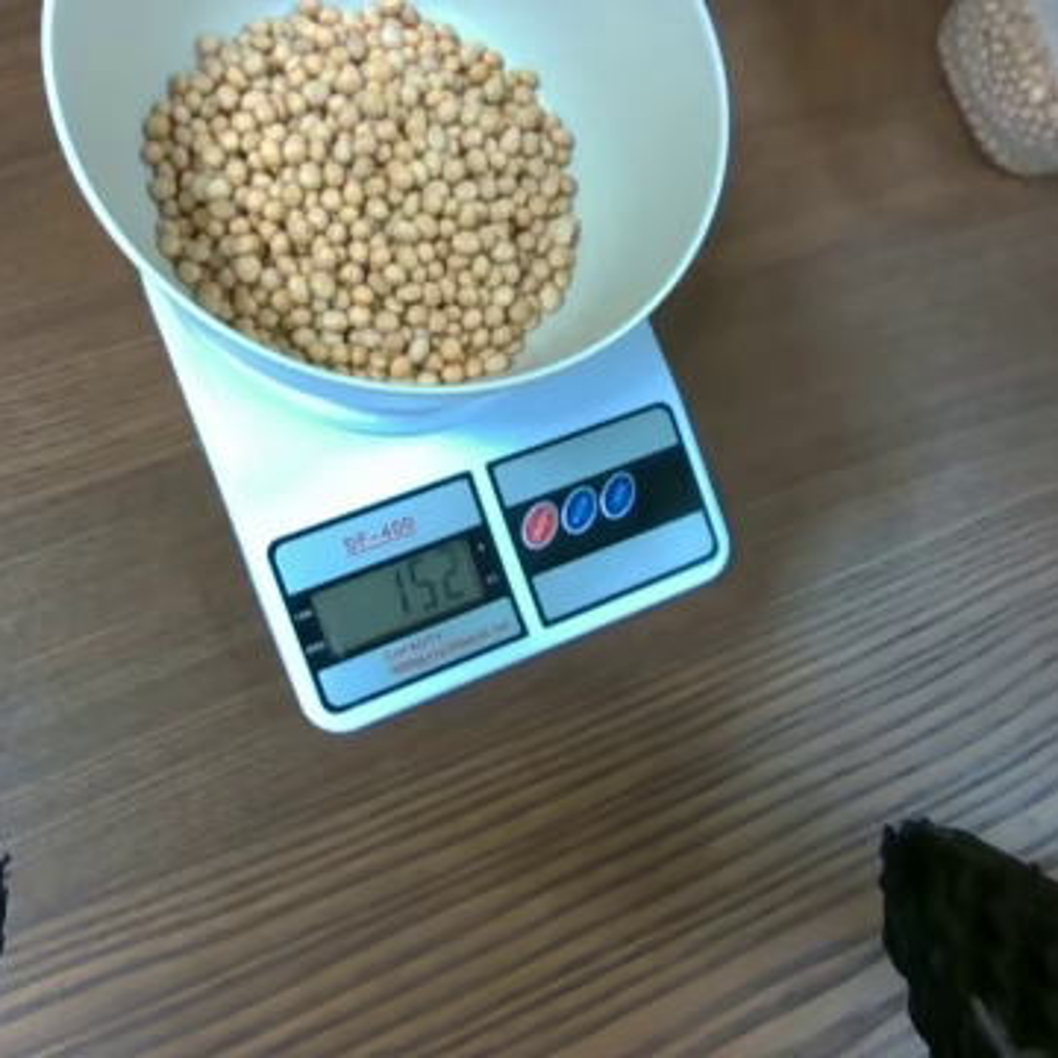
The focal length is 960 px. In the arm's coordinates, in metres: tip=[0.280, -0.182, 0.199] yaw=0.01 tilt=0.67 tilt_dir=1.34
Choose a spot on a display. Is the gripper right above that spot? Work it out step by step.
Display: pixel (421, 586)
Going straight down, the gripper lands at: (339, 766)
Gap right in the picture ≈ 0.024 m
Gap up in the picture ≈ 0.056 m
Picture right, in the arm's axes = (cos(yaw), sin(yaw)) = (cos(0.01), sin(0.01)) = (1.000, 0.010)
Picture up, in the arm's axes = (-sin(yaw), cos(yaw)) = (-0.010, 1.000)
Move = gap right · picture right + gap up · picture up = 0.024 · (1.000, 0.010) + 0.056 · (-0.010, 1.000) = (0.023, 0.056) m
New position = tip + move = (0.280, -0.182) + (0.023, 0.056) = (0.303, -0.126) m
Length of the move = √(0.023² + 0.056²) = 0.061 m
Lined up (within 0.02 m)? 0.061 ≥ 0.02, so no
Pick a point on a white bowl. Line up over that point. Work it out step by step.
White bowl: pixel (624, 54)
Going straight down, the gripper lands at: (339, 766)
Gap right in the picture ≈ 0.071 m
Gap up in the picture ≈ 0.205 m
Picture right, in the arm's axes = (cos(yaw), sin(yaw)) = (cos(0.01), sin(0.01)) = (1.000, 0.010)
Picture up, in the arm's axes = (-sin(yaw), cos(yaw)) = (-0.010, 1.000)
Move = gap right · picture right + gap up · picture up = 0.071 · (1.000, 0.010) + 0.205 · (-0.010, 1.000) = (0.069, 0.206) m
New position = tip + move = (0.280, -0.182) + (0.069, 0.206) = (0.349, 0.024) m
Length of the move = √(0.069² + 0.206²) = 0.217 m
Already lined up (within 0.02 m)? 0.217 ≥ 0.02, so no
